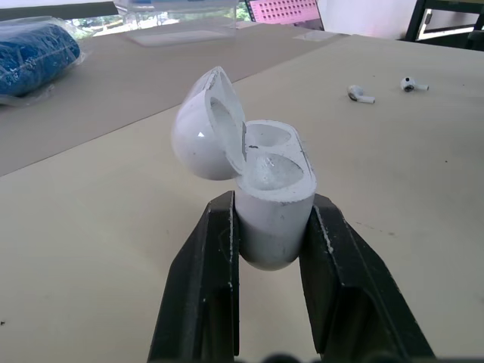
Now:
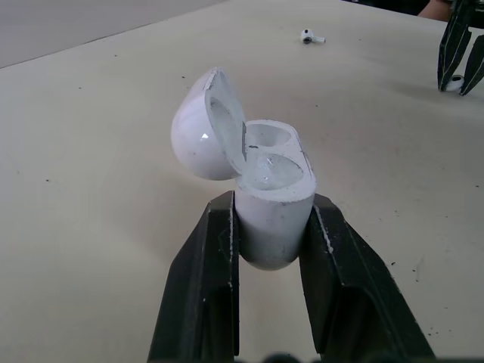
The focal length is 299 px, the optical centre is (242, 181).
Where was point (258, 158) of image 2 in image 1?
moved
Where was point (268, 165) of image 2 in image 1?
moved
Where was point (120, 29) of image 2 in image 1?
hidden
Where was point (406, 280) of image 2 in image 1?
out of view
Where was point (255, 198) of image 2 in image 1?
moved
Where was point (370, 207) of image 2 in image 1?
out of view
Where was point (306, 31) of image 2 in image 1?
[407, 79]
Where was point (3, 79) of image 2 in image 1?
[134, 134]
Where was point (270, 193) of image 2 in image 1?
moved
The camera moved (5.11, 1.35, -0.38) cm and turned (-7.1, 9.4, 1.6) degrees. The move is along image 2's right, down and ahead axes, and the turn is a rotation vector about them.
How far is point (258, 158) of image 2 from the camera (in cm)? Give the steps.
Match in image 1: it moved, so can't triangulate
Depth by eye ≈ 7.7 cm
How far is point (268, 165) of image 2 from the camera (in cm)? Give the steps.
Match in image 1: it moved, so can't triangulate
Depth by eye ≈ 7.6 cm
